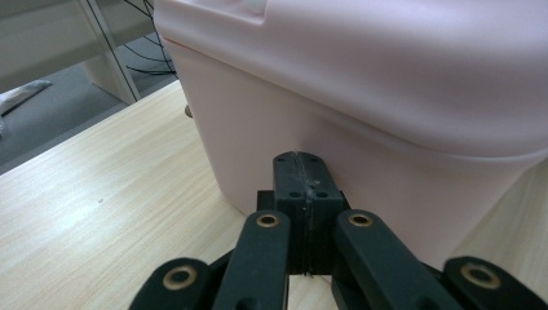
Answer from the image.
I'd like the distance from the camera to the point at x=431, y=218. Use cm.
~8.5 centimetres

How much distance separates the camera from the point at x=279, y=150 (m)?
~0.125 metres

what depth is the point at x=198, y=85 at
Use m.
~0.143 metres

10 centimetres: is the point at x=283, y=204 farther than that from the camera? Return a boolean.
false

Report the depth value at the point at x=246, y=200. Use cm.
~19.3 centimetres

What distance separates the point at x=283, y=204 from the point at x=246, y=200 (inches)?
~4.6 inches

